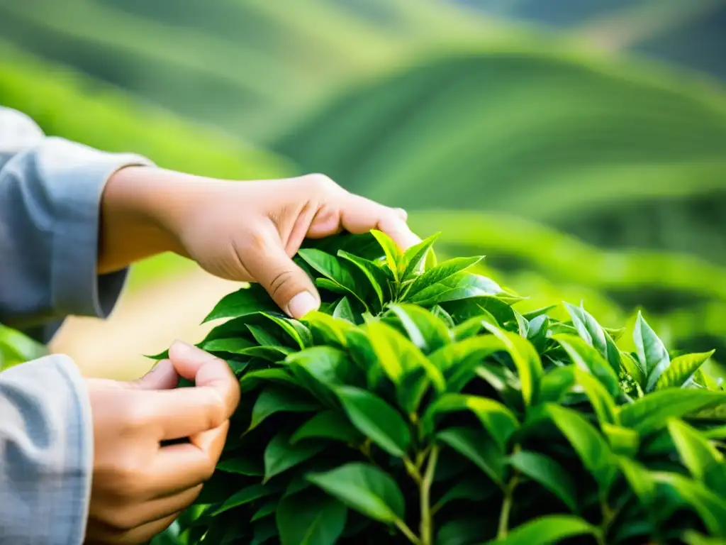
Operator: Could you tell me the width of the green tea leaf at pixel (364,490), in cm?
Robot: 2.7 centimetres
